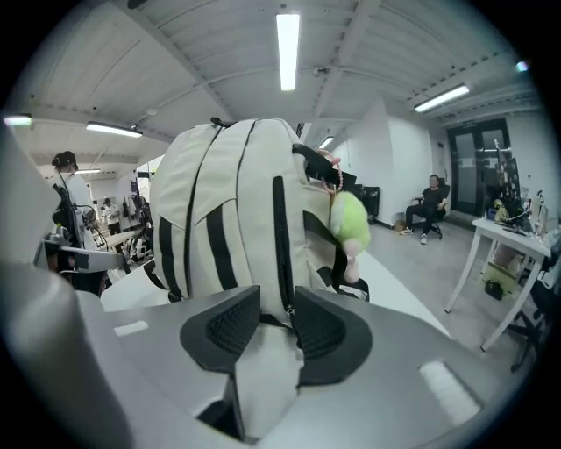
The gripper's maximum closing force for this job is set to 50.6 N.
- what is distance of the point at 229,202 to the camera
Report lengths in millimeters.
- Approx. 154mm.
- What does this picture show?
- A wide-angle view past dark gripper fingers shows a pale bag with black trim and a green fuzzy charm on a white table, in a bright room with people in the background.
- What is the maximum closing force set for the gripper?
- The maximum closing force is set to 50.6 N.
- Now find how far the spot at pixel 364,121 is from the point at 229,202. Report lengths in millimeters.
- Approx. 3953mm.
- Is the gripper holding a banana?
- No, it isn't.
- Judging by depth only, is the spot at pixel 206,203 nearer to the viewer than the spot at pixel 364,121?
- Yes.
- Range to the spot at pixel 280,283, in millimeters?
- Approx. 152mm.
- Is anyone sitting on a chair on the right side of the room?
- Yes, a person in dark clothes is sitting on a chair there.
